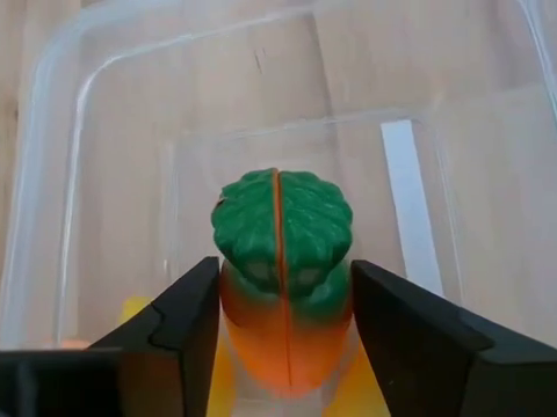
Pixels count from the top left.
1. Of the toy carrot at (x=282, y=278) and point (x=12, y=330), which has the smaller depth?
The toy carrot at (x=282, y=278)
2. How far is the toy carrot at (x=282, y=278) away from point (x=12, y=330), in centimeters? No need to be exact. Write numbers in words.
Eighteen centimetres
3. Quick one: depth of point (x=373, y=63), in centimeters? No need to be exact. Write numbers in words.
Eighteen centimetres
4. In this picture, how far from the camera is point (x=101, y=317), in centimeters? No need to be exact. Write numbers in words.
Seventeen centimetres
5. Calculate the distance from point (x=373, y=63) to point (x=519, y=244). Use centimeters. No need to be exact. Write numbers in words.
Ten centimetres
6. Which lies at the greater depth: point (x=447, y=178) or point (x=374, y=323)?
Point (x=447, y=178)
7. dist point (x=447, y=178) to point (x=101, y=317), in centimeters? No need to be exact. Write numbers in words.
Seventeen centimetres
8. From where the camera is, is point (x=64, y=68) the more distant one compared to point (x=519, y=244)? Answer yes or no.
Yes
